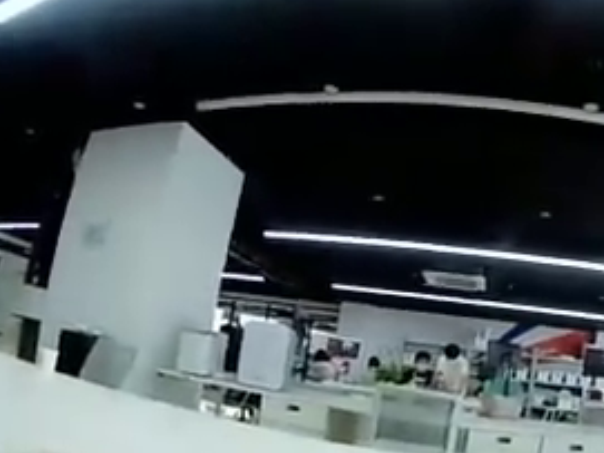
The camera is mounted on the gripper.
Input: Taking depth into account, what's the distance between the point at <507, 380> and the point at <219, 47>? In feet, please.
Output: 14.3 ft
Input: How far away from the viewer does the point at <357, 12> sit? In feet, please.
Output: 7.8 ft
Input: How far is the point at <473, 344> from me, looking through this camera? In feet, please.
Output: 16.2 ft
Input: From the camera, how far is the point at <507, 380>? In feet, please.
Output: 15.3 ft
